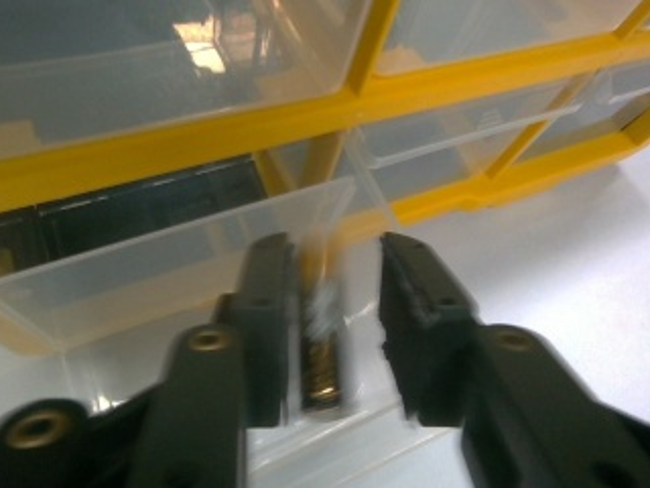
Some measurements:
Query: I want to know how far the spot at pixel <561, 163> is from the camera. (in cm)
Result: 28.1 cm
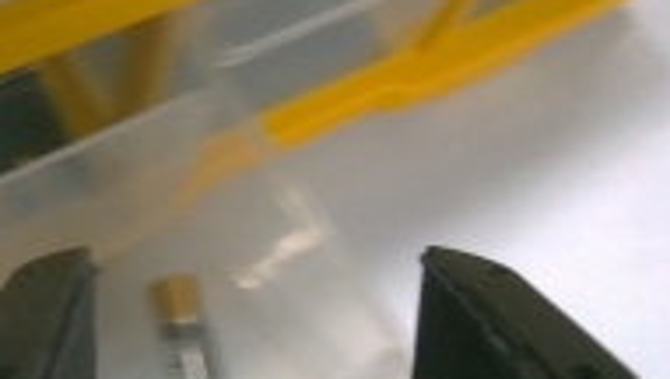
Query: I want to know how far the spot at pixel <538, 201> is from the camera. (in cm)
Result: 30.8 cm
